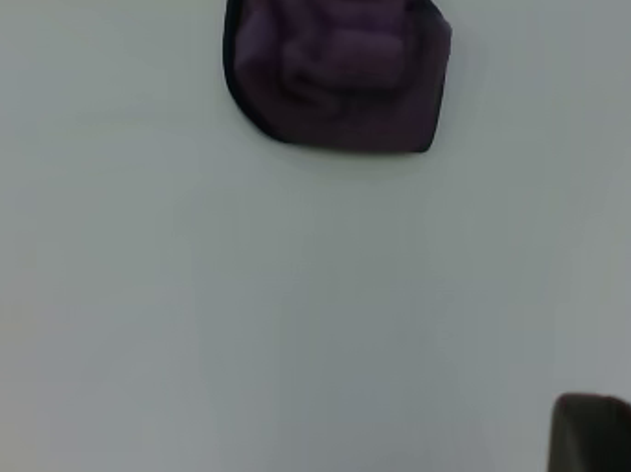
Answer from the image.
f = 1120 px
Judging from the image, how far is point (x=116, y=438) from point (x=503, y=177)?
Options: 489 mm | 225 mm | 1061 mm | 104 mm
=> 225 mm
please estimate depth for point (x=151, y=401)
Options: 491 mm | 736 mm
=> 491 mm
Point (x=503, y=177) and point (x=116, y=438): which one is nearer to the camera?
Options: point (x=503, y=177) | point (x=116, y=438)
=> point (x=116, y=438)
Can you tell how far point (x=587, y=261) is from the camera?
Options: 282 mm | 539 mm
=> 539 mm
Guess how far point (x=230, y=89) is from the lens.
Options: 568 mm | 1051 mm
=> 568 mm
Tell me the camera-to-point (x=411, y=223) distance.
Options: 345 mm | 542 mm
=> 542 mm
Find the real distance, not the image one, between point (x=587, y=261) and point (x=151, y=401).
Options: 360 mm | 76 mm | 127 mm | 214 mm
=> 214 mm
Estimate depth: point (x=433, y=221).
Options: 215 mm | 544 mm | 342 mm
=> 544 mm
